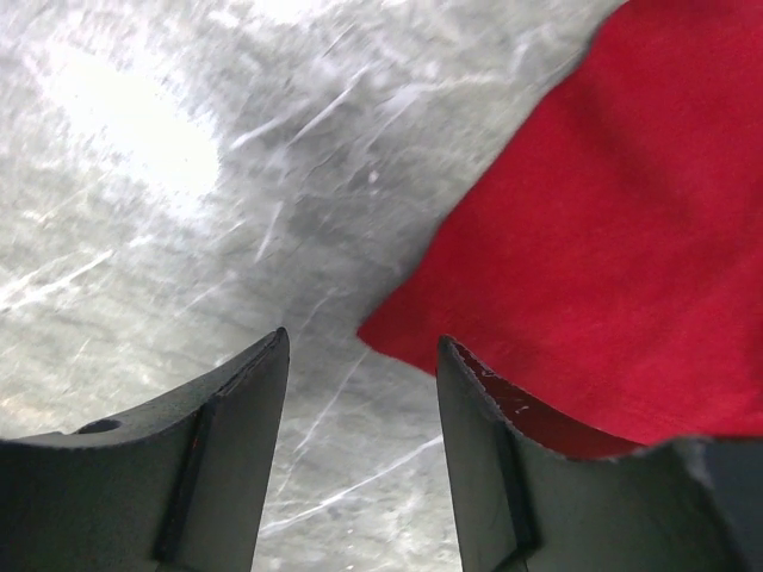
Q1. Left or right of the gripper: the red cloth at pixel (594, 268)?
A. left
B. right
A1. B

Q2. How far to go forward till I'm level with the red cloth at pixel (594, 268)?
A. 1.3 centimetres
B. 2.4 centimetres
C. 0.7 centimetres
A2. B

